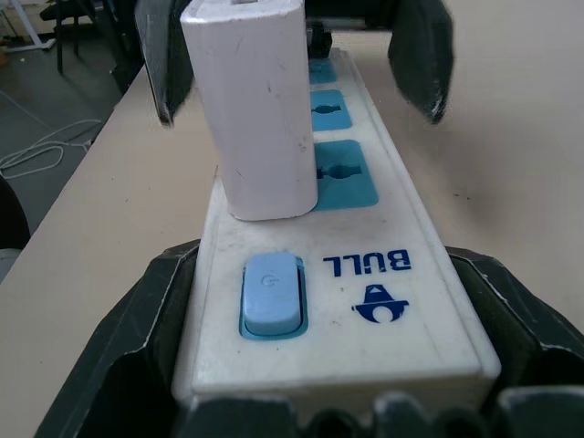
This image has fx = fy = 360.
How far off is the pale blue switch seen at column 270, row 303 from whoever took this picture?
Close to 0.067 m.
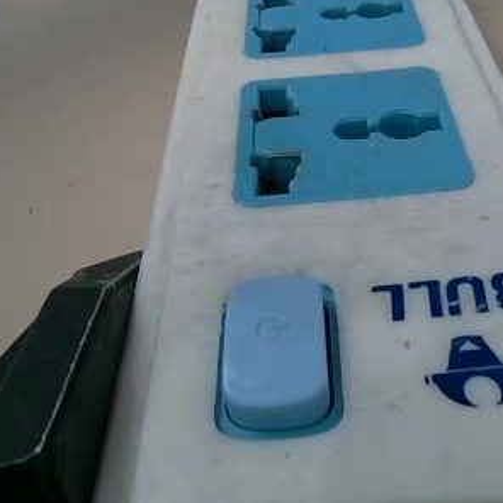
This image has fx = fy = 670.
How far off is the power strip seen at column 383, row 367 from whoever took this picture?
Close to 0.068 m.
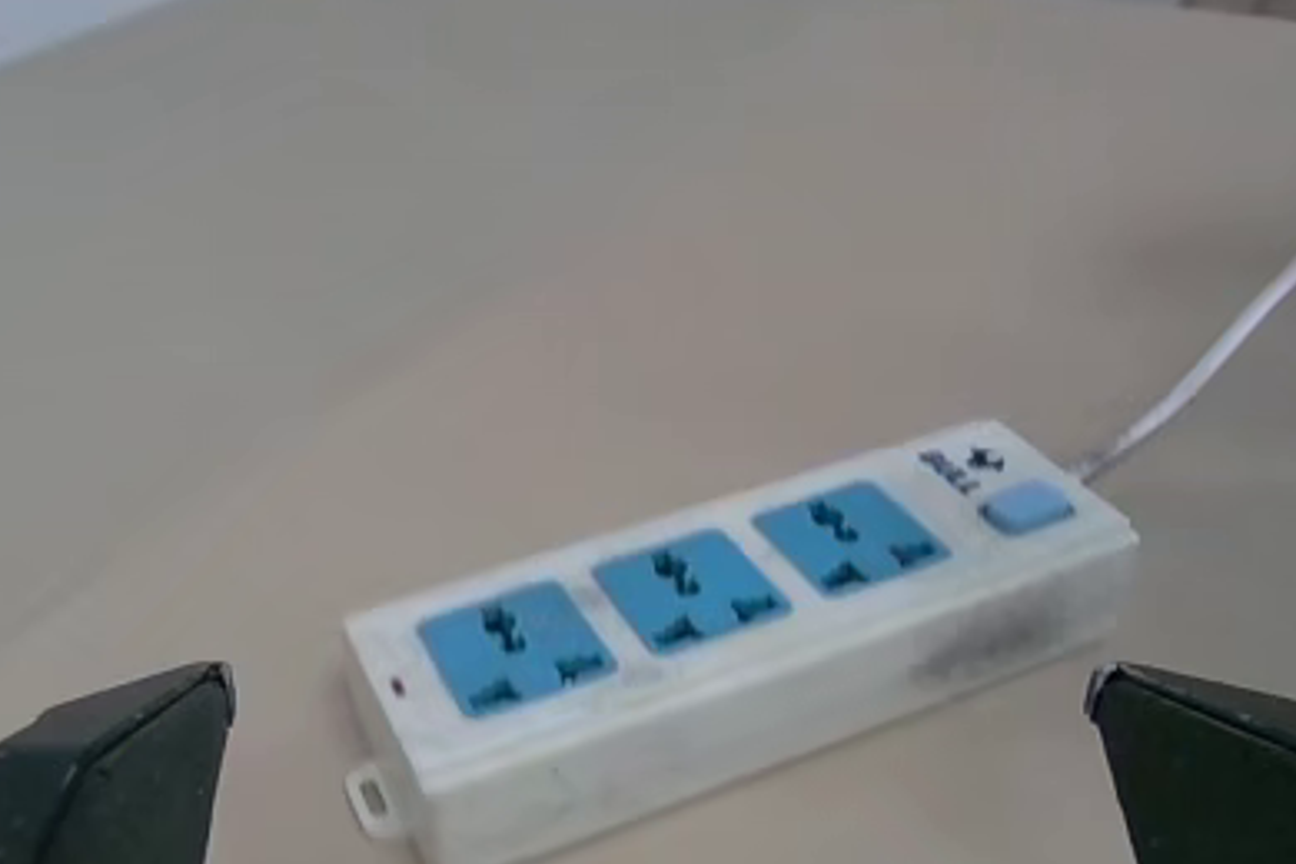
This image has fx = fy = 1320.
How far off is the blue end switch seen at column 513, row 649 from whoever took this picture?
Close to 0.273 m.
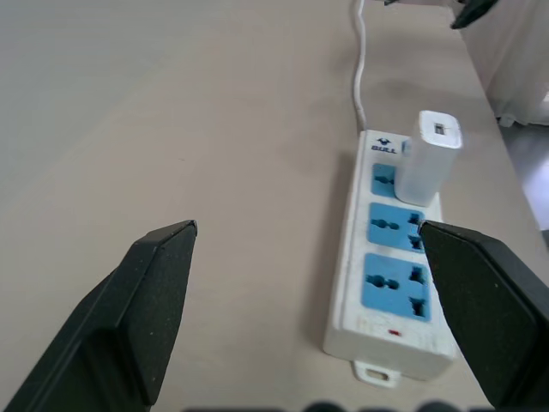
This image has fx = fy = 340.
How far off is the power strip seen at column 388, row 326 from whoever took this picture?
Close to 0.160 m.
